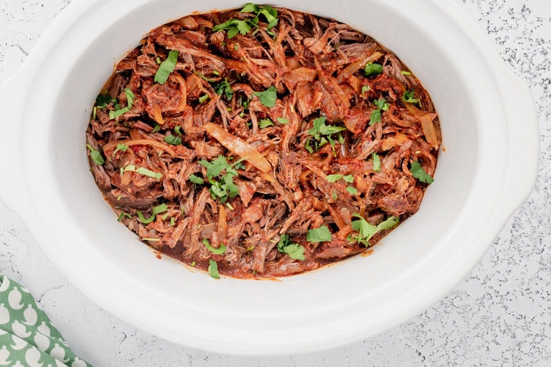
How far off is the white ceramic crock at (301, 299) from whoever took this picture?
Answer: ~0.521 meters.
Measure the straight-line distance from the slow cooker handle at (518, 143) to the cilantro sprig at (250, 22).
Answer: ~0.189 meters.
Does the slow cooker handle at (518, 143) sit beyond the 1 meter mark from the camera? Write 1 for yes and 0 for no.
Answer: 0
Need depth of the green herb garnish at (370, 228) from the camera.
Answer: ~0.526 meters.
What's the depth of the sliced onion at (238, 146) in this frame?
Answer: ~0.527 meters.
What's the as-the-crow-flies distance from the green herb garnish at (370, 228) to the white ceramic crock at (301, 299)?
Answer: ~0.067 meters.
